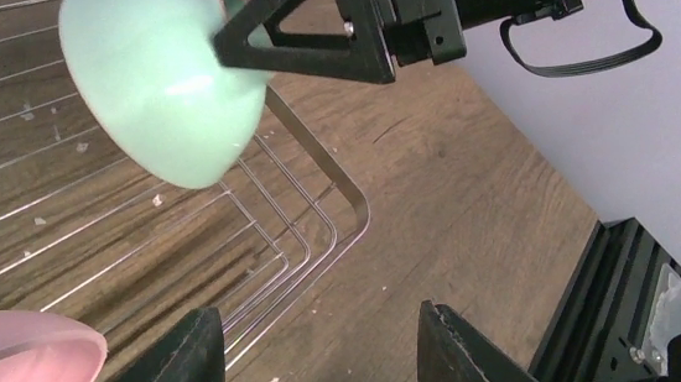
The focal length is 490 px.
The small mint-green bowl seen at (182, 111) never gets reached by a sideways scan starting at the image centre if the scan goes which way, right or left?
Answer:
Right
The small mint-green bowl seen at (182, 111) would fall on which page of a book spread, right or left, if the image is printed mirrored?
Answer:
Right
